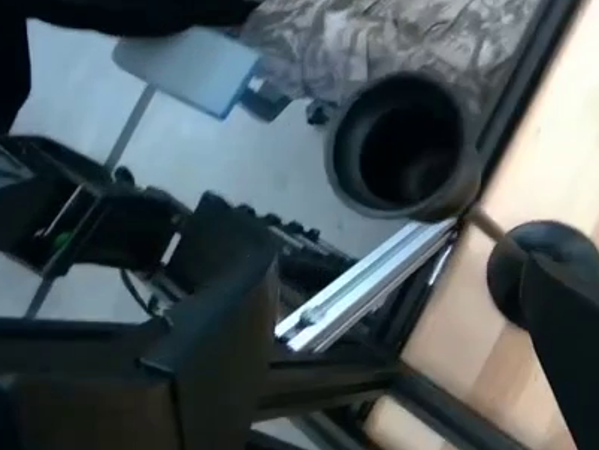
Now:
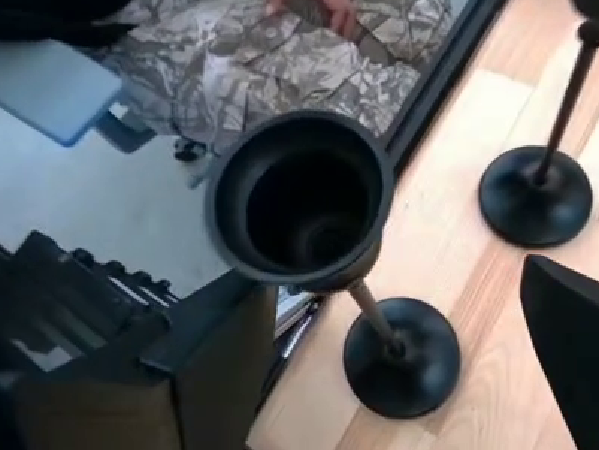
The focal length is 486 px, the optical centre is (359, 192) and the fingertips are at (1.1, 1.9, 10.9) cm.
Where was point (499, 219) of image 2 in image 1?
out of view
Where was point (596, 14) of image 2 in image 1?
out of view
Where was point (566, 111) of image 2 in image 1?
out of view
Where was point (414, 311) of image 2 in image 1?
[551, 233]
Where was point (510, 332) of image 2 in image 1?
out of view
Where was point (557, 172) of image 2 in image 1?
out of view
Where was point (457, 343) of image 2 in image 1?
out of view
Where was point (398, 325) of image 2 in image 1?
[533, 247]
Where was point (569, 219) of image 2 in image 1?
out of view
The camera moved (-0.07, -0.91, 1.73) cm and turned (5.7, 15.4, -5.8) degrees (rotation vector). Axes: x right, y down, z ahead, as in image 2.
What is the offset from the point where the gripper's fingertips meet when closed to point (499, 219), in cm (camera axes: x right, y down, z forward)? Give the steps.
Match in image 1: out of view, so can't triangulate
Depth ≈ 30.0 cm
Right of the camera = (x - centre x) · depth / focal length = (499 - 359) · 30.0 / 486 = 8.6 cm
Down from the camera = (y - centre y) · depth / focal length = (219 - 192) · 30.0 / 486 = 1.7 cm
Offset = (right, down, depth) - fingertips = (8.6, 1.7, 30.0) - (1.1, 1.9, 10.9) = (7.5, -0.2, 19.1) cm
Would closing now pinch that exact spot? no
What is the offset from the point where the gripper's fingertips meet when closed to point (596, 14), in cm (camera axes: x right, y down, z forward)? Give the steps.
Match in image 1: out of view, so can't triangulate
Depth ≈ 14.3 cm
Right of the camera = (x - centre x) · depth / focal length = (596 - 359) · 14.3 / 486 = 7.0 cm
Down from the camera = (y - centre y) · depth / focal length = (14 - 192) · 14.3 / 486 = -5.2 cm
Offset = (right, down, depth) - fingertips = (7.0, -5.2, 14.3) - (1.1, 1.9, 10.9) = (5.9, -7.1, 3.4) cm
Would closing now pinch that exact spot? no
